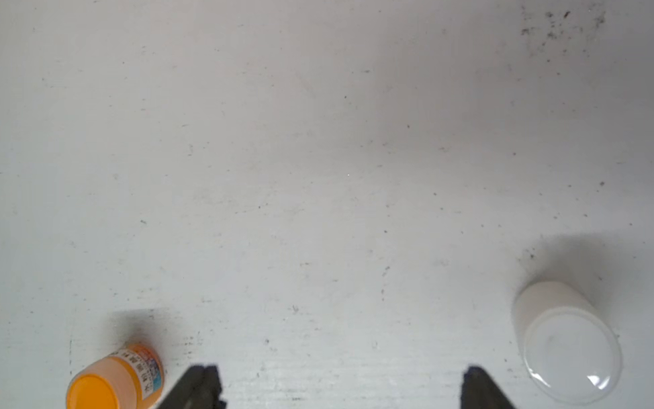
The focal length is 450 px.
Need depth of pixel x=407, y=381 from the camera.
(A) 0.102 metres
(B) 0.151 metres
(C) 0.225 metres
C
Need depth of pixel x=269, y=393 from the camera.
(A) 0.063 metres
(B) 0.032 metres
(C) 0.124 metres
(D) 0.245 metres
D
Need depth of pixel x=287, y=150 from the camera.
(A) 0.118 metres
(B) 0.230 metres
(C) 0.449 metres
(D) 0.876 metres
B
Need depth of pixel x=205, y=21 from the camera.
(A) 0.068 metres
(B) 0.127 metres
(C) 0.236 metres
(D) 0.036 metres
C
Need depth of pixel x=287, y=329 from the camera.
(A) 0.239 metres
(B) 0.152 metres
A
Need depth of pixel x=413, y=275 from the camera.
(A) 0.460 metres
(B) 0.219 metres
B
